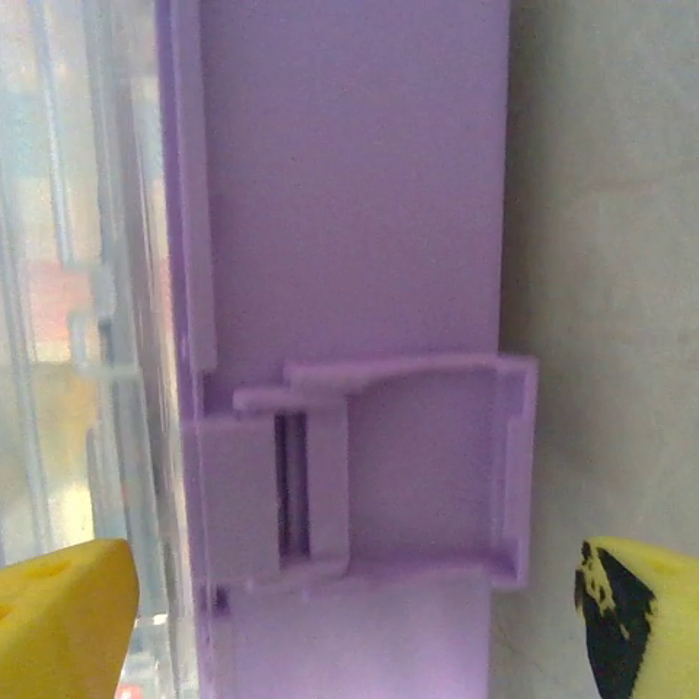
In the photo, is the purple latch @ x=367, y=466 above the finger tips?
Yes.
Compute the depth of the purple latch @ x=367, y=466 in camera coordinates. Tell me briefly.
111 millimeters or so.
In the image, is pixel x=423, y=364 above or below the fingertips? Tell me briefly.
In the image, pixel x=423, y=364 is above the fingertips.
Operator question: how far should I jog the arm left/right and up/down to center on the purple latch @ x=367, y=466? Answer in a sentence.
The offset is 3 millimeters to the right and 4 millimeters up.
